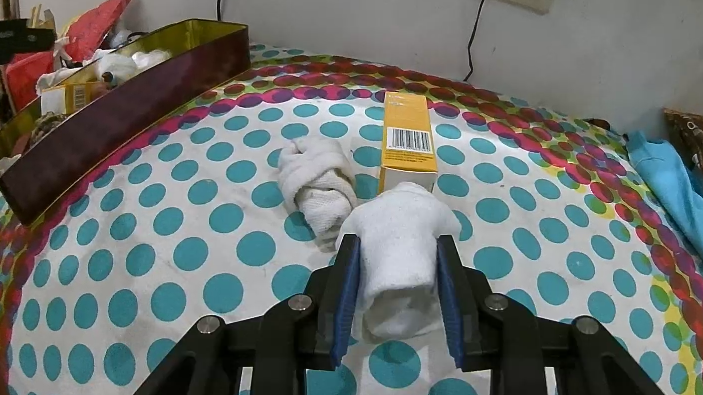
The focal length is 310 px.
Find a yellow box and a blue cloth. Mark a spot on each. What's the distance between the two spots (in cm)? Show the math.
Yellow box: pixel (408, 151), depth ≈ 16.7 cm
Blue cloth: pixel (656, 160), depth ≈ 26.2 cm
Gap in the image plane ≈ 29.0 cm
Depth gap = 26.2 − 16.7 = 9.5 cm
Straight-line distance = √(gap in the image plane² + depth gap²) = √(29.0² + 9.5²) = 30.5 cm
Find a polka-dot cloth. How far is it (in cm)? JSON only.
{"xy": [180, 228], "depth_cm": 15.9}
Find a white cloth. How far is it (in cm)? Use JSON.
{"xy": [400, 226], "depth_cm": 11.6}
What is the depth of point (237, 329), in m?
0.068
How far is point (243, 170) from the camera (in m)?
0.208
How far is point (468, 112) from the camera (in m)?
0.317
